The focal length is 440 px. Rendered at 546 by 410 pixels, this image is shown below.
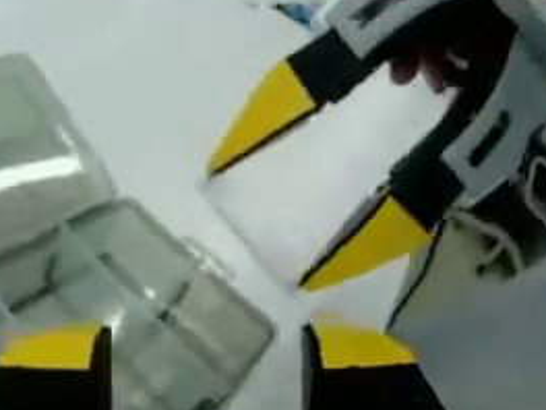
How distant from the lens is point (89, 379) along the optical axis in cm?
8.0

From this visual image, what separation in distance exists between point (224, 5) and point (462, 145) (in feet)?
2.568

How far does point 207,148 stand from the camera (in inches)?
16.22

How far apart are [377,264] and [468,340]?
0.617ft

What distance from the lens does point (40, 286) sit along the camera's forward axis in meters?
0.217

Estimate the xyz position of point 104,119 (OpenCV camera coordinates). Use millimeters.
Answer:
(-147, -74, 361)

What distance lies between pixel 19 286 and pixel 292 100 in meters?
0.166

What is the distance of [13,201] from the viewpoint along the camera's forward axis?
0.675 feet

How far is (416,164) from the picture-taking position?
0.153 metres

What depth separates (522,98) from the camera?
14.5cm

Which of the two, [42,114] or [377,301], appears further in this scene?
[377,301]

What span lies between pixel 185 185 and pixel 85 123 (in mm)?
101

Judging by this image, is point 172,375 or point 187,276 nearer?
point 172,375

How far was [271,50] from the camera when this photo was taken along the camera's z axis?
2.411 ft

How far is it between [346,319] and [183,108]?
0.265 metres

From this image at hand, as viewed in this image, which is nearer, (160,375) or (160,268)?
(160,375)

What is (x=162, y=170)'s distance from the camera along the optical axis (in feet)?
1.157

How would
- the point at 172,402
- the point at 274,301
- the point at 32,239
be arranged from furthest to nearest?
the point at 274,301 → the point at 172,402 → the point at 32,239

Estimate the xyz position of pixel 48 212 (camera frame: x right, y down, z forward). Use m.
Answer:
(-0.121, 0.007, 0.218)

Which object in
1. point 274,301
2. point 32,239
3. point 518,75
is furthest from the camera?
point 274,301

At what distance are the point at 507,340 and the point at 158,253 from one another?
0.784 feet

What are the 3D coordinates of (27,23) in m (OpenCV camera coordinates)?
(-0.272, -0.199, 0.406)

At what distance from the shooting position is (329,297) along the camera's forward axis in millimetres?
351
